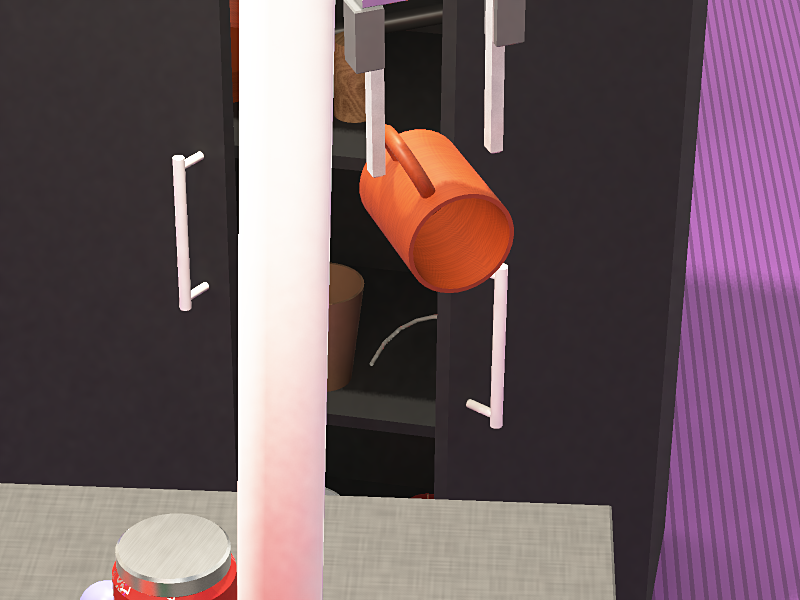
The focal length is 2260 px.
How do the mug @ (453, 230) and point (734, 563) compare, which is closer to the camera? Between the mug @ (453, 230) and point (734, 563), the one closer to the camera is the mug @ (453, 230).
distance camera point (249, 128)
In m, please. Point (249, 128) sits 0.98 metres from the camera.
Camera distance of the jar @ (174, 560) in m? The z-distance from the camera to the jar @ (174, 560) is 1.45 metres.
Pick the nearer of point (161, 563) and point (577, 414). Of point (161, 563) and point (577, 414), the camera is closer to point (161, 563).
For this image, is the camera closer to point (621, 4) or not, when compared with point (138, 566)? No
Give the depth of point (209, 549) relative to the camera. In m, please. The distance from the camera to point (209, 549) comes out to 1.46 metres.
